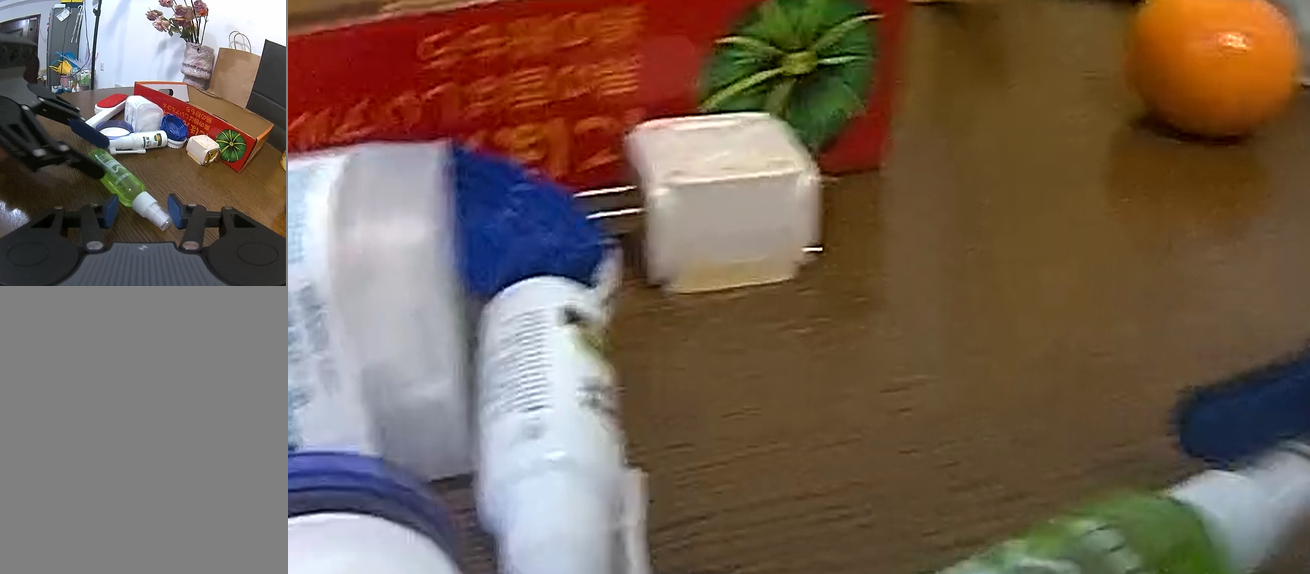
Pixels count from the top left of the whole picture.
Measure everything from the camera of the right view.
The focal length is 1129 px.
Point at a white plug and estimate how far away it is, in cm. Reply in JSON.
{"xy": [727, 200], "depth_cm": 27.9}
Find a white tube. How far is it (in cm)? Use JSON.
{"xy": [554, 456], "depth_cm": 19.4}
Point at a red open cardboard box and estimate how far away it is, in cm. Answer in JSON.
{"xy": [343, 79], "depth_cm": 24.9}
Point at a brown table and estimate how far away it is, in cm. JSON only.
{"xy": [992, 290], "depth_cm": 30.7}
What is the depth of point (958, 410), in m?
0.263
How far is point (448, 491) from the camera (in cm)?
21.7
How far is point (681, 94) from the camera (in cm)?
30.8
